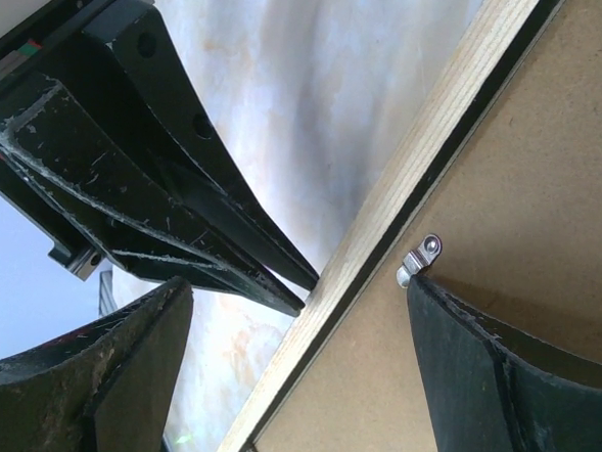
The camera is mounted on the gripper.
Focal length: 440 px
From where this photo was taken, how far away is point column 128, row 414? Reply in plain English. Somewhere near 9.7 cm.
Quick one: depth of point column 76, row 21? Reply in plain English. About 13.0 cm.
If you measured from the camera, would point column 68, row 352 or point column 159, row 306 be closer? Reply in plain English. That would be point column 68, row 352.
